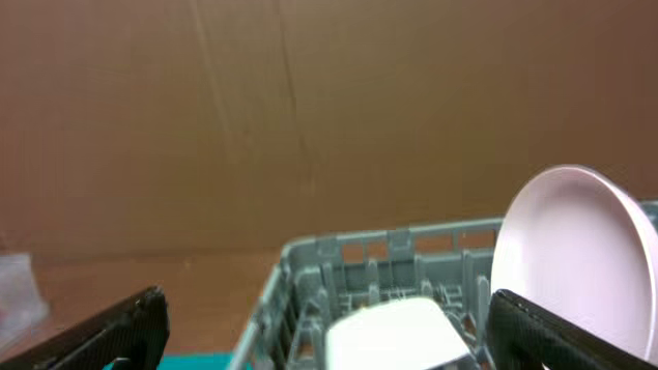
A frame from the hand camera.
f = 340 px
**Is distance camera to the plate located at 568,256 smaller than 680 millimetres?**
Yes.

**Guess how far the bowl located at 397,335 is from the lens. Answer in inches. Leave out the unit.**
9.4

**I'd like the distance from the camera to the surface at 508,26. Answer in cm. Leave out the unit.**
52.4

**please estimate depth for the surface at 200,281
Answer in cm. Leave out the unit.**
61.2

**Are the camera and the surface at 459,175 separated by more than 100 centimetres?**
No.

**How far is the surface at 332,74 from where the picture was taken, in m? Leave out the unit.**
0.580

